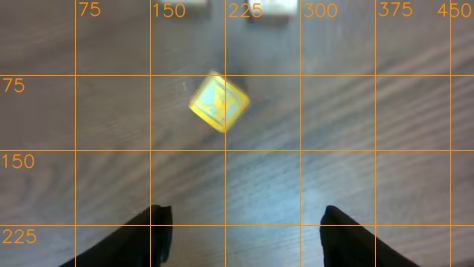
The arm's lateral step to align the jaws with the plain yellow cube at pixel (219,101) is 0.4 inches to the left.
